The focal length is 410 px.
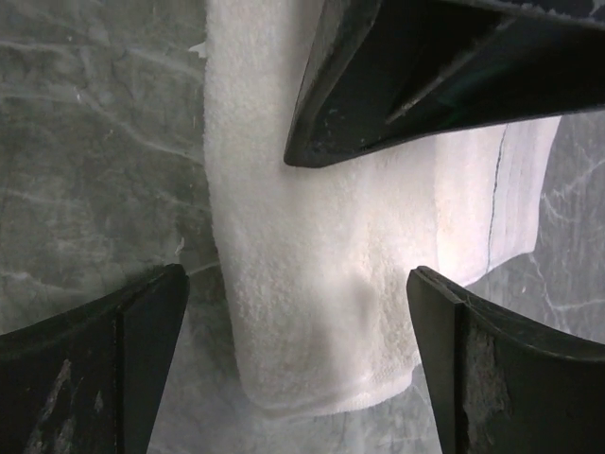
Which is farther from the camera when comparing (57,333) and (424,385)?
(424,385)

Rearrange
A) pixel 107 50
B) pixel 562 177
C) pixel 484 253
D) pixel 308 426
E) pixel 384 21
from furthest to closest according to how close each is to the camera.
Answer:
pixel 562 177, pixel 484 253, pixel 308 426, pixel 107 50, pixel 384 21

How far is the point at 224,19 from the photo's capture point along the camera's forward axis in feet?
0.485

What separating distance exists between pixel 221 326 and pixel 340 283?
5.2 centimetres

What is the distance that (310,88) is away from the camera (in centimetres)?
9.1

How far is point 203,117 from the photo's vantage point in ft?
0.496

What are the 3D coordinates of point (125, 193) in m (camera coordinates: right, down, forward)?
(-0.060, -0.011, 0.140)

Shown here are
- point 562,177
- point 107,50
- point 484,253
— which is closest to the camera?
point 107,50

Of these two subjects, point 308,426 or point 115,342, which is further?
point 308,426

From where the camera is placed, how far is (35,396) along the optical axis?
0.071 m

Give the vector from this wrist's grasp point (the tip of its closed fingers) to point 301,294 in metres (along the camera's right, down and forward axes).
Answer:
(0.002, 0.008, 0.006)

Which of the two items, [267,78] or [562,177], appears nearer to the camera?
[267,78]

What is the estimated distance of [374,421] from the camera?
0.233 metres

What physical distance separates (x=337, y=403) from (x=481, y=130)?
0.500 feet

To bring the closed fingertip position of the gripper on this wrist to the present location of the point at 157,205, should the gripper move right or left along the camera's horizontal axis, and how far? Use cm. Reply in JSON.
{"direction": "left", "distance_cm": 4.9}

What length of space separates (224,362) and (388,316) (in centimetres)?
7.1

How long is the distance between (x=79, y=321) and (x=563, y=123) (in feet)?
1.144

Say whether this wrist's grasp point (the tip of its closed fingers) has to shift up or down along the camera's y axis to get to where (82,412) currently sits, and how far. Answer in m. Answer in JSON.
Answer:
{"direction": "down", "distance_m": 0.021}

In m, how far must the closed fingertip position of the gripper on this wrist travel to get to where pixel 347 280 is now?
0.026

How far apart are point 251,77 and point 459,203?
5.03 inches

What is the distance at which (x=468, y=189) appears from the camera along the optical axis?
21.8 centimetres

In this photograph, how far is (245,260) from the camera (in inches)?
5.82

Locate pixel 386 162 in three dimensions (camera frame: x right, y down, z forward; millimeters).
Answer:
(35, -27, 172)

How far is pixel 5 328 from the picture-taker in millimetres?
126

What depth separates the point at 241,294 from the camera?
0.484 feet

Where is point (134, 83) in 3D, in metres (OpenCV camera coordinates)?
(-0.056, -0.048, 0.137)
